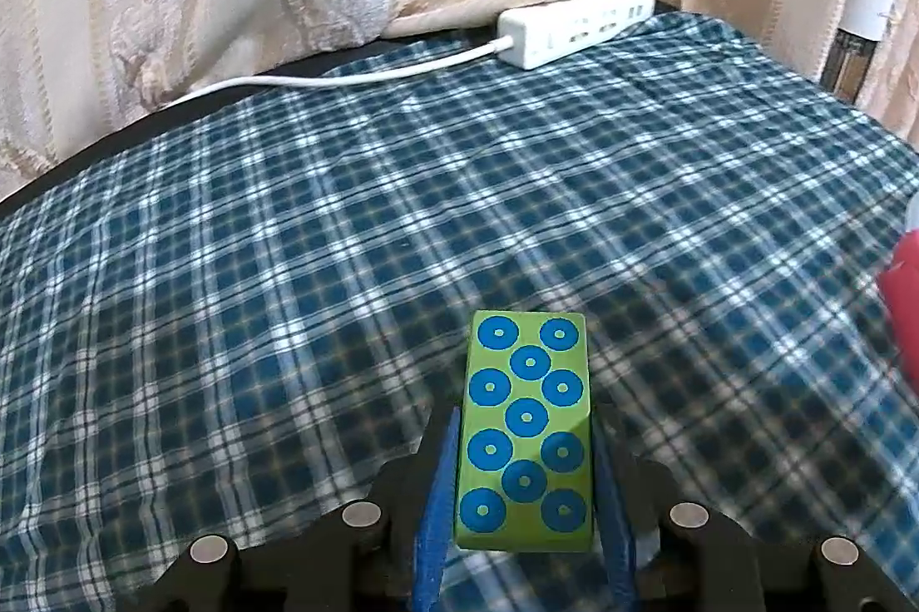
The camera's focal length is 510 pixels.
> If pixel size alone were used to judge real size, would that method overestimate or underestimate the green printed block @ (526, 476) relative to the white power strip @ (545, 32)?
Overestimate
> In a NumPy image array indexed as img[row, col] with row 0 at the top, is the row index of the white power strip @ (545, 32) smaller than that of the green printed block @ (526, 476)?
Yes
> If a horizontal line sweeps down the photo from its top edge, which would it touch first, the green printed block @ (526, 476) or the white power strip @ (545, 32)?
The white power strip
